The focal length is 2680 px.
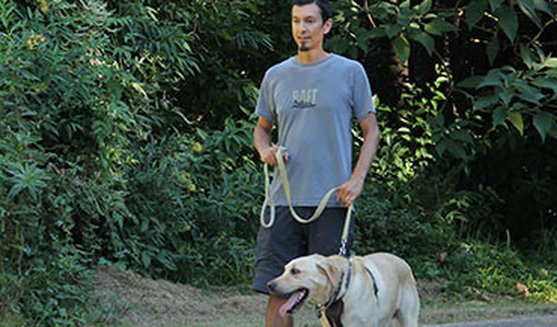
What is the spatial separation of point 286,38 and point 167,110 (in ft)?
12.2

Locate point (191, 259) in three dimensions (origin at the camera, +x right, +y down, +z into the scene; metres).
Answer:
(-0.92, 1.03, 28.63)

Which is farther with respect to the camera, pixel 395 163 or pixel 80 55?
pixel 395 163

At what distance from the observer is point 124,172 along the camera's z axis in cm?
2688

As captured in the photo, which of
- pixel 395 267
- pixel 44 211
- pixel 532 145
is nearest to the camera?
pixel 395 267

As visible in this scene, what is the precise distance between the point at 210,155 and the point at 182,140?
349mm

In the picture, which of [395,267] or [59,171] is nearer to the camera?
[395,267]

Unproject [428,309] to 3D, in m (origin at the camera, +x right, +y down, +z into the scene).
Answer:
(1.55, 1.51, 27.79)

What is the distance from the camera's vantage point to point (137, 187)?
28.1 m

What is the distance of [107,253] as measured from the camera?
27835mm

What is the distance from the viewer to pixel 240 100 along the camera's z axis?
32.1m

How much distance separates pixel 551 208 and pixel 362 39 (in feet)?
26.9

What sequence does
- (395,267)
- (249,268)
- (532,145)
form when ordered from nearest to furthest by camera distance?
(395,267)
(249,268)
(532,145)

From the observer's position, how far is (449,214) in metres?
32.6

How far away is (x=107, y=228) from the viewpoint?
27676mm

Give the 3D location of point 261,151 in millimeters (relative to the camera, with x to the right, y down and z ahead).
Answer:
(-108, -75, 16708)

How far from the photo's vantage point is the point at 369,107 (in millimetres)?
16333

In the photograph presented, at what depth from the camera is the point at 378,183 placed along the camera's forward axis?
3287cm

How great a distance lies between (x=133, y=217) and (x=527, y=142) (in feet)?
33.5

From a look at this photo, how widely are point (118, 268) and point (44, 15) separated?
2633mm

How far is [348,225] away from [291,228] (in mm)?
420

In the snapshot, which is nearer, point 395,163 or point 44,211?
point 44,211

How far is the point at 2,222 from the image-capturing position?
74.4 ft
